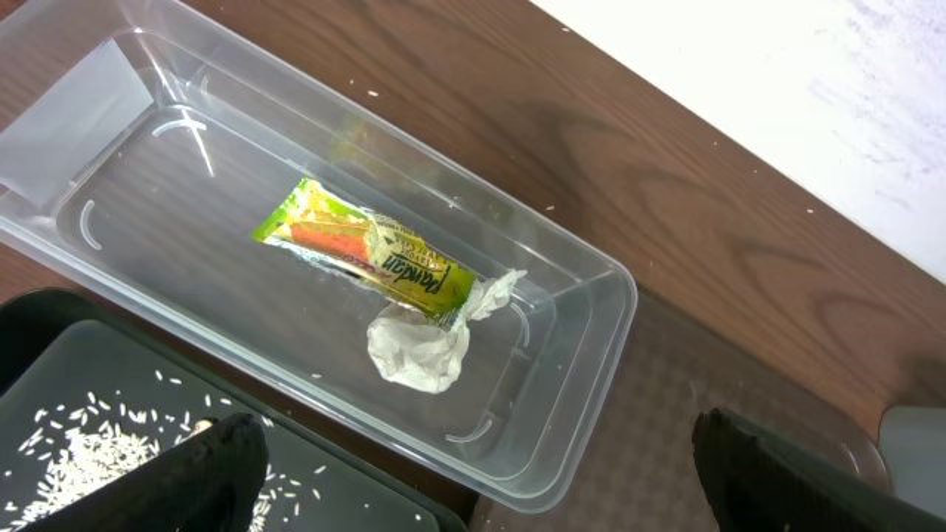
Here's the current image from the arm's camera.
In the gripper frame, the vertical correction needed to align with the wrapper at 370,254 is 5 centimeters down.
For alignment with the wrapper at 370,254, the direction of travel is left.
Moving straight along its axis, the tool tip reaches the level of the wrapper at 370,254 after 20 centimeters.
